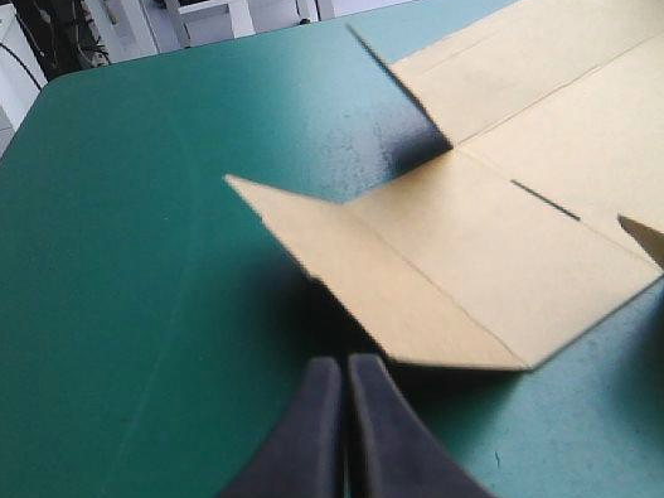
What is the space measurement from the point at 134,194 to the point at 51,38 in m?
1.92

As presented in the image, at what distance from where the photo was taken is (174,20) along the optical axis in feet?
10.02

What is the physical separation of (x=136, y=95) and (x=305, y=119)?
0.707 ft

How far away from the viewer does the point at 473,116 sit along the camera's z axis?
0.49 metres

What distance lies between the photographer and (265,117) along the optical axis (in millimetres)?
576

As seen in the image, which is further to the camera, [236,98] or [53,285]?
[236,98]

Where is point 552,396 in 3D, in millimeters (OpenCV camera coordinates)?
(107, 72, 305)

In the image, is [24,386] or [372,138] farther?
[372,138]

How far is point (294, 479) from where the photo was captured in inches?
3.03

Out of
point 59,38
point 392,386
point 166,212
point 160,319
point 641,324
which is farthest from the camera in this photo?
point 59,38

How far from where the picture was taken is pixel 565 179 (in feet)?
1.40

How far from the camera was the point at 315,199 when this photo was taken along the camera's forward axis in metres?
0.45

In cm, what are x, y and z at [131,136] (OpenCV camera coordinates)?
(-19.0, -10.6, 59.2)

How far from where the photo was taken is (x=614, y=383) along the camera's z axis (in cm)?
30.4

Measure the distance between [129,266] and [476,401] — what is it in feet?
0.85

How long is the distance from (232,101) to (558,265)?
1.220 feet

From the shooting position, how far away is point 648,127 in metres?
0.45

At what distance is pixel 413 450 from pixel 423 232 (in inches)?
13.14

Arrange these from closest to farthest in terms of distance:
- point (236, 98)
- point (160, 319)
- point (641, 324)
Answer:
point (641, 324), point (160, 319), point (236, 98)

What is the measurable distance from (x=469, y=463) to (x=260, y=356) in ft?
0.43

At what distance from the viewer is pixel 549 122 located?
1.572ft

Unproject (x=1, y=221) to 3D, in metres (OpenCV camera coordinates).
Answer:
(-0.270, -0.023, 0.516)

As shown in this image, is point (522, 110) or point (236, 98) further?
point (236, 98)
